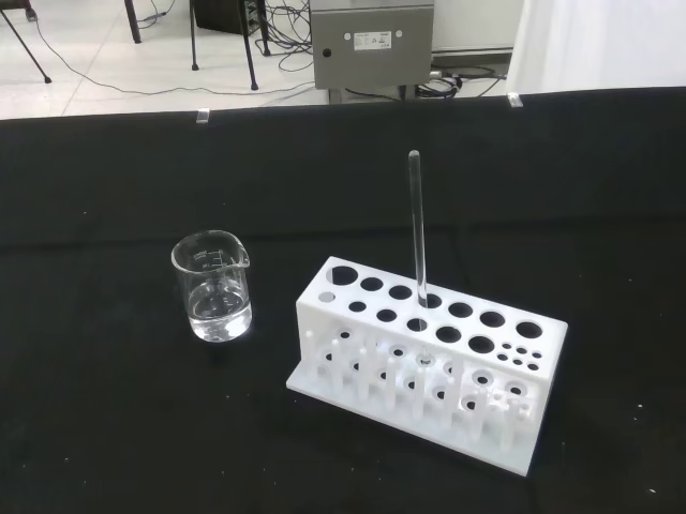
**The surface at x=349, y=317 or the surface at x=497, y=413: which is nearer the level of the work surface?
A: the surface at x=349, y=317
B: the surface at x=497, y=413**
B

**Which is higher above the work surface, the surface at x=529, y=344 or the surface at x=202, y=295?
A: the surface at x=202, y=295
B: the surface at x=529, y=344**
B

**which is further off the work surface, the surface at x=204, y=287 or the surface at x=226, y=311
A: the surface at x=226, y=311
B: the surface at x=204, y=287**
B

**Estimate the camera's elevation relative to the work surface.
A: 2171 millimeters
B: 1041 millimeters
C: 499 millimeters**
C

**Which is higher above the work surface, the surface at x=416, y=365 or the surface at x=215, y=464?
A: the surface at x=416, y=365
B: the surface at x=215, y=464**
A

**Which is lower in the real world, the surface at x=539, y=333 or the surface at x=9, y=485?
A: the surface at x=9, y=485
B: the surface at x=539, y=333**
A

